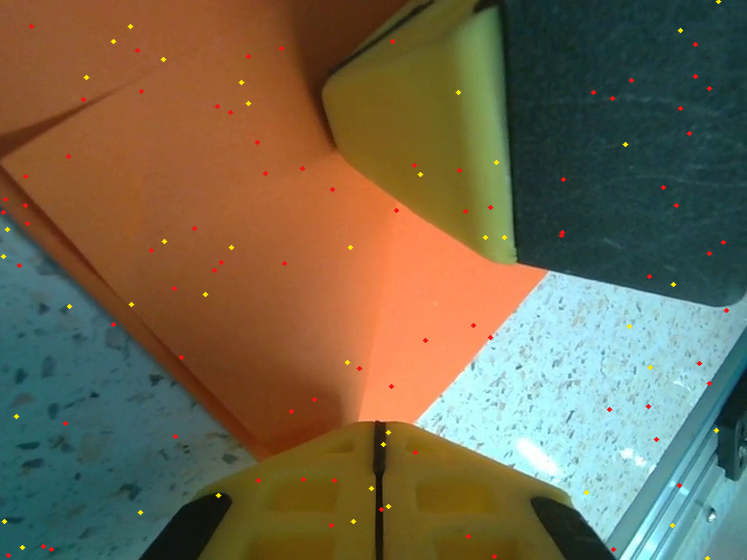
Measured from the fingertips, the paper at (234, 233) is 2 in away.
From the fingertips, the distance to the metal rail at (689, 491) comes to 11 in.
